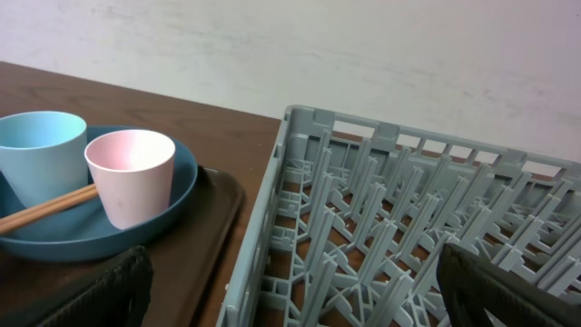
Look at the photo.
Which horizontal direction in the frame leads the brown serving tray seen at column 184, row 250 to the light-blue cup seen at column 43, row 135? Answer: left
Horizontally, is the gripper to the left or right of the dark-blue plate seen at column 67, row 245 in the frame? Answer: right
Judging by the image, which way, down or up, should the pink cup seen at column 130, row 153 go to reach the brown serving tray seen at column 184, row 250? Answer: down
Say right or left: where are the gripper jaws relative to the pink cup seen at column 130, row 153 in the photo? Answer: right
